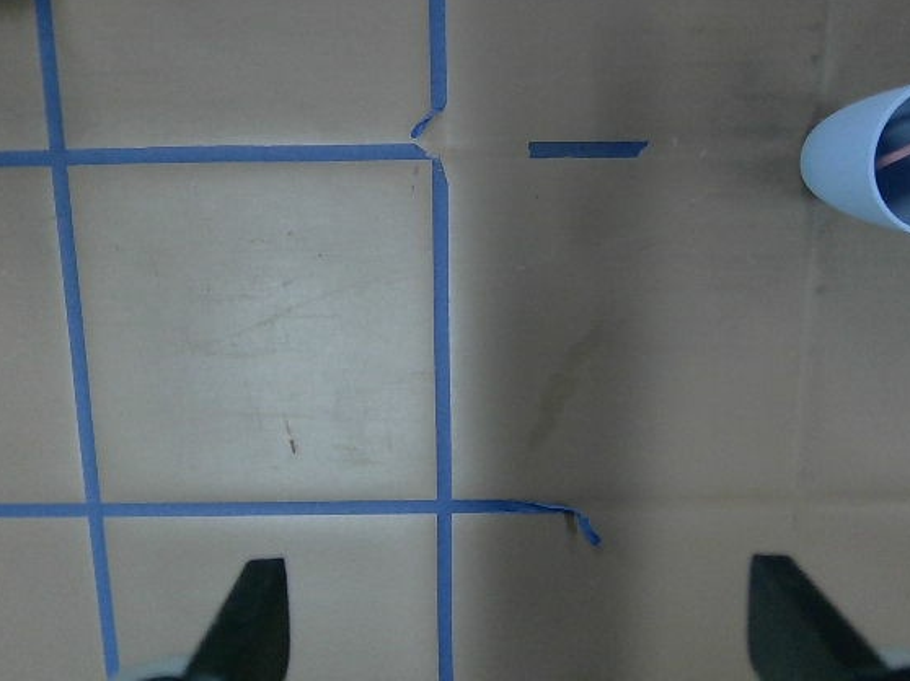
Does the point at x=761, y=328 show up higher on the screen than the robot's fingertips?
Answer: Yes.
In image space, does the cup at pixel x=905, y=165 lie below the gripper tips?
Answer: No.
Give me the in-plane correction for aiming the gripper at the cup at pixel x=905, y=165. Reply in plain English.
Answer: Roughly 252 millimetres to the right and 103 millimetres up.
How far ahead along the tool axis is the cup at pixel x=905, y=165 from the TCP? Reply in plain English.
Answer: Approximately 302 millimetres.
